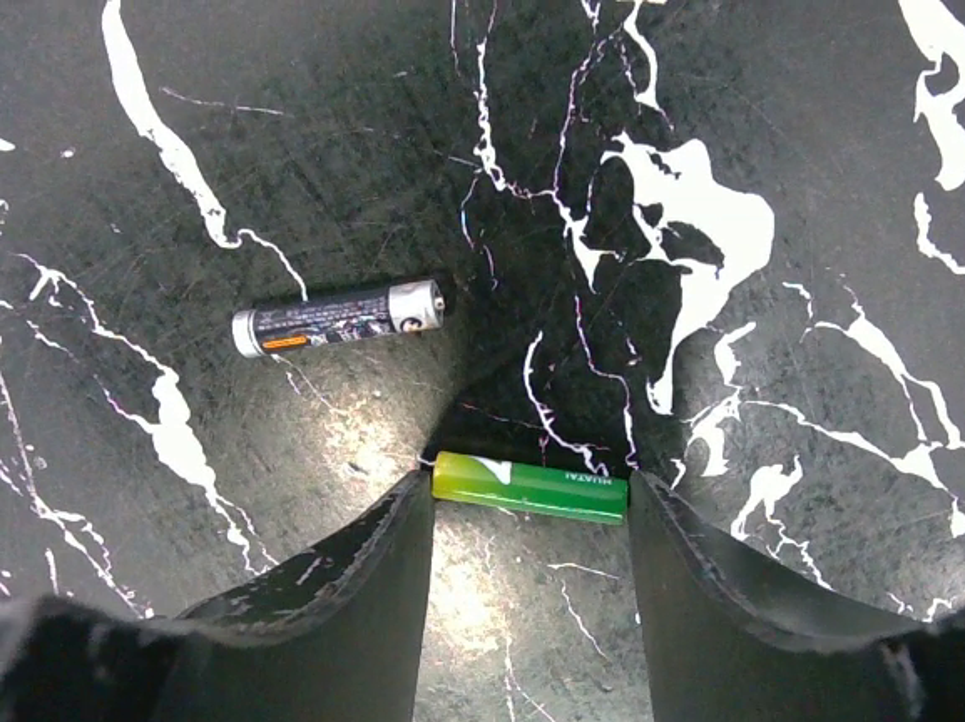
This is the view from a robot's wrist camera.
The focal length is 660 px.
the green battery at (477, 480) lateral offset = Left 1.2 centimetres
